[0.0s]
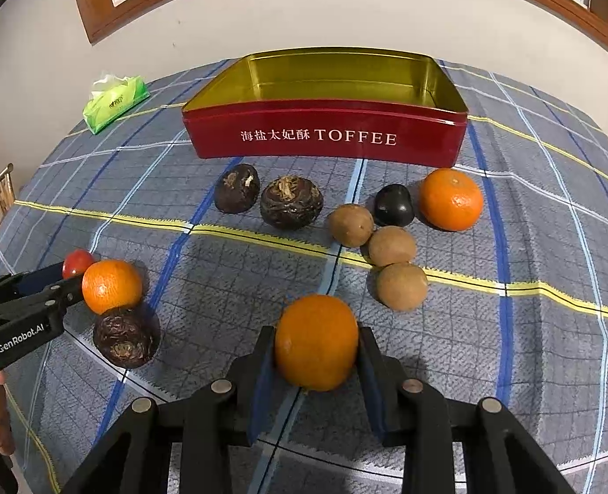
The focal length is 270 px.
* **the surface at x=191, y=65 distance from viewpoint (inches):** 23.2
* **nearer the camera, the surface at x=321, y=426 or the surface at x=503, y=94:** surface at x=321, y=426
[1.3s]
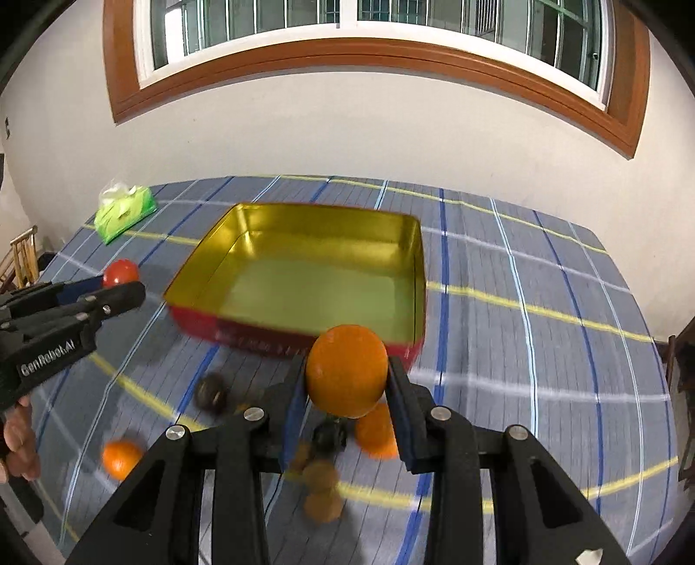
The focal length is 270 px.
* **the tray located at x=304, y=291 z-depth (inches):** 11.0
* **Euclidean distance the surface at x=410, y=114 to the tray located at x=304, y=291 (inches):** 17.8
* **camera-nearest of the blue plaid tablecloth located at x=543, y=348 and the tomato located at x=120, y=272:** tomato
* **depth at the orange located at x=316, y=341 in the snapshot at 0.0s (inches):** 3.8
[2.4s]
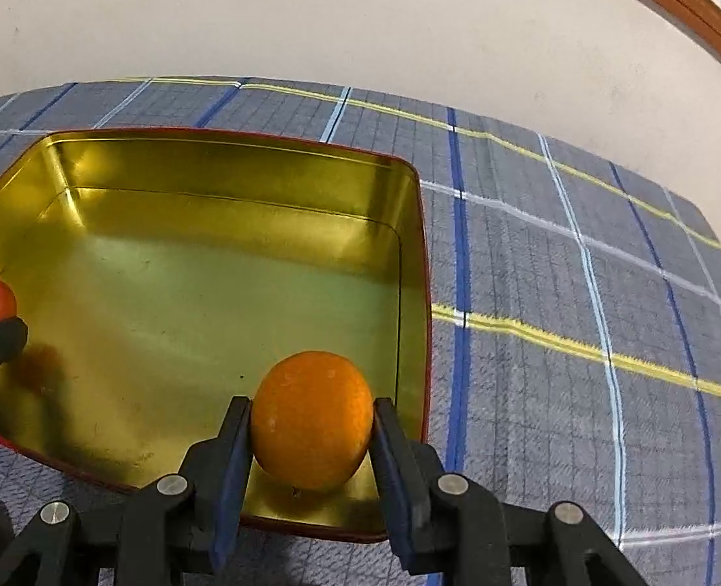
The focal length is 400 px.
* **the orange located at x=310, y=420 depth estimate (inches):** 3.8
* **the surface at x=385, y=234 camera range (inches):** 9.0
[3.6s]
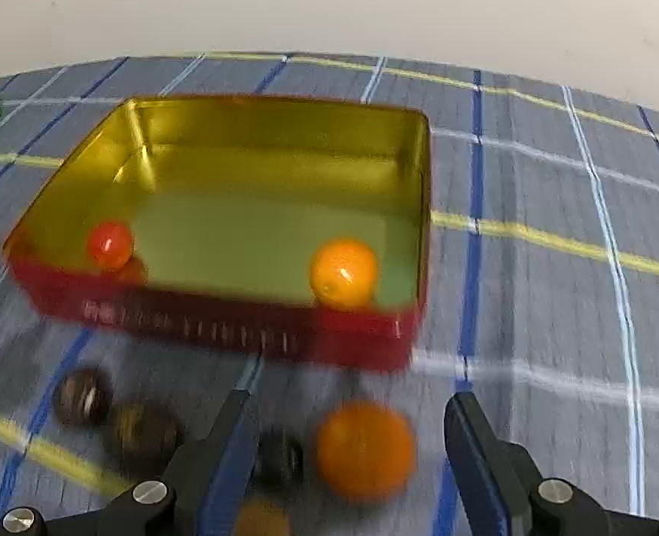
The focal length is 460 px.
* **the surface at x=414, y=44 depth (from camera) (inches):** 22.3
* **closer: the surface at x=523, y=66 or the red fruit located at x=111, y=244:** red fruit located at x=111, y=244
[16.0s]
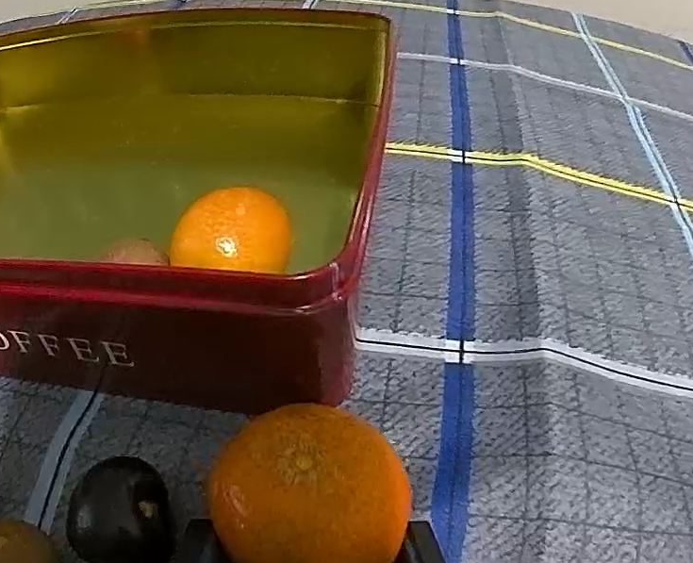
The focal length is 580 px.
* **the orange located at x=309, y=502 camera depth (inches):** 3.8
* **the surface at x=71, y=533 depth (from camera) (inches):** 4.4
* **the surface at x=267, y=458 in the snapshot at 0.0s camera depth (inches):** 3.8
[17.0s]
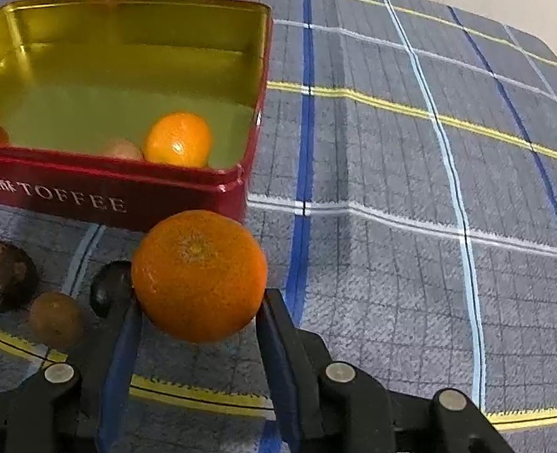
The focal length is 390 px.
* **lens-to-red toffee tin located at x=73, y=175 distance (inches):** 6.0
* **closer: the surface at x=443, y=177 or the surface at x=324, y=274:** surface at x=324, y=274
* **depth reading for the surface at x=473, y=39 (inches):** 15.6
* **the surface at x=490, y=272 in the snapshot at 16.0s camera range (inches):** 7.6
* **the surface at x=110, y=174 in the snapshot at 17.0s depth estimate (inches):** 6.0
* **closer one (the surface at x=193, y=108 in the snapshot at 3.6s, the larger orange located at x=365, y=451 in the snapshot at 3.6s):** larger orange located at x=365, y=451 in the snapshot at 3.6s
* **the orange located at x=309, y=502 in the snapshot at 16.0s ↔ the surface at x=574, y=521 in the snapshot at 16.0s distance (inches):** 3.0
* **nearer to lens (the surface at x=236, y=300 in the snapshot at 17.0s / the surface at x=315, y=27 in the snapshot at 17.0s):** surface at x=236, y=300 in the snapshot at 17.0s
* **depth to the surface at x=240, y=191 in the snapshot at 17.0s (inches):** 6.5
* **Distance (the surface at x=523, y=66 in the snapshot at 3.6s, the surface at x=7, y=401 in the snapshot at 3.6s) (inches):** 26.2
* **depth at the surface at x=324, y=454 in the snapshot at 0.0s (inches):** 3.7
